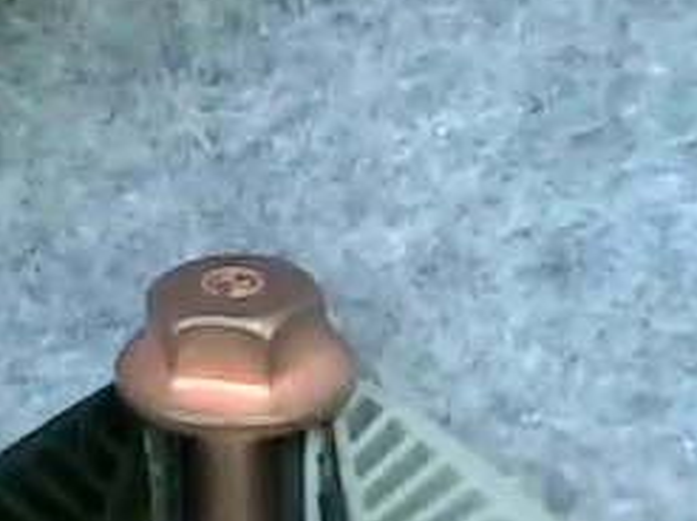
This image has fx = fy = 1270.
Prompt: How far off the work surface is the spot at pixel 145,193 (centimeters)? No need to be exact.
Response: It's 0 cm up.

